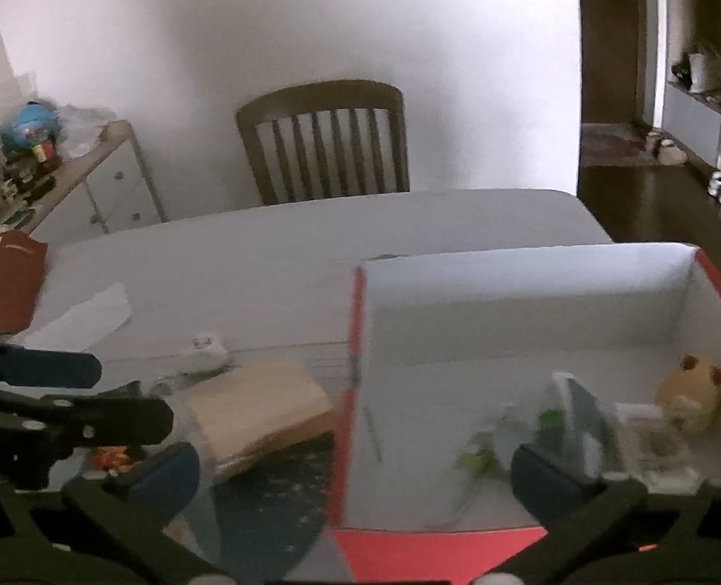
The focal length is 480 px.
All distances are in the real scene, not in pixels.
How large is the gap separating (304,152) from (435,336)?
1.047 m

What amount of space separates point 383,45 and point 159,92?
0.637 m

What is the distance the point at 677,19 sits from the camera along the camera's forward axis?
209.3cm

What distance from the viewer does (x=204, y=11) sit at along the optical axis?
42.95 inches

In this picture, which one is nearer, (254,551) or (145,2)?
(254,551)

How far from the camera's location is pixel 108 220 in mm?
1146

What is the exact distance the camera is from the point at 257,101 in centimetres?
121.4

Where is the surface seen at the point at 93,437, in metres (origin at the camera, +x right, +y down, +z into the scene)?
(-0.086, 0.045, 0.133)

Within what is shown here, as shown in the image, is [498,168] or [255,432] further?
[498,168]

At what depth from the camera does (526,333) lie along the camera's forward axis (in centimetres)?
39.0

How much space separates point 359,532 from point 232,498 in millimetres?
178

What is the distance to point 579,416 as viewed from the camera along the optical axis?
10.76 inches

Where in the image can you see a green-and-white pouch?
[576, 411]

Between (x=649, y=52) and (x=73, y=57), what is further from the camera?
(x=649, y=52)

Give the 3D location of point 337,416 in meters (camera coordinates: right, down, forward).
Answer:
(-0.018, 0.097, 0.371)

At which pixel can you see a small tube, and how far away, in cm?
(472,457), 31.8 cm

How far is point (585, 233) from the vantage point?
1.798 feet

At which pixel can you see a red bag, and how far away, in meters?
(4, 281), 0.621 meters

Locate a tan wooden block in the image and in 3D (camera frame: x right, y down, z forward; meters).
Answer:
(258, 411), at (-0.081, 0.094, 0.370)

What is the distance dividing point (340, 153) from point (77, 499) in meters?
1.316

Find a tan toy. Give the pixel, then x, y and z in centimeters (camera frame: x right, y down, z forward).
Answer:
(687, 392), at (22.5, 6.3, 27.3)

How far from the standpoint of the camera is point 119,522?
2.63 inches

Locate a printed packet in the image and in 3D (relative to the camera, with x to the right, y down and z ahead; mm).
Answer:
(648, 437), at (187, 90, 263)
